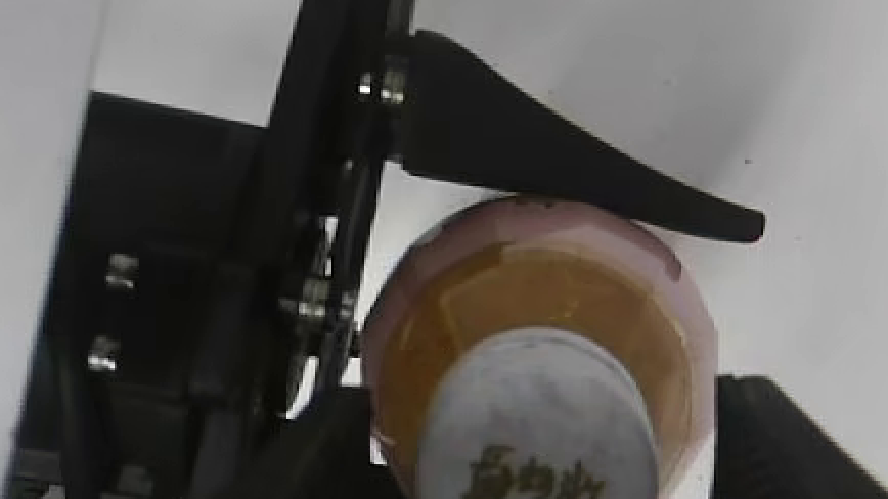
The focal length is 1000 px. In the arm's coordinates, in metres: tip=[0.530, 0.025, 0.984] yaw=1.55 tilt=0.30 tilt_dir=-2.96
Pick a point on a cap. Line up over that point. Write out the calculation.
Cap: pixel (535, 463)
Spot straight below the gripper: (543, 457)
Gap right in the image ~ -0.001 m
Gap up in the image ~ 0.001 m
Image right, in the arm's axes = (cos(yaw), sin(yaw)) = (cos(1.55), sin(1.55)) = (0.021, 1.000)
Image up, in the arm's axes = (-sin(yaw), cos(yaw)) = (-1.000, 0.021)
Move = gap right * image right + gap up * image up = -0.001 * (0.021, 1.000) + 0.001 * (-1.000, 0.021) = (-0.001, -0.001) m
Goal = tip + move = (0.530, 0.025) + (-0.001, -0.001) = (0.529, 0.024) m
Length of the move = sqrt((-0.001)**2 + (-0.001)**2) = 0.001 m
Lined up before moving (within 0.02 m)? 0.001 < 0.02, so yes
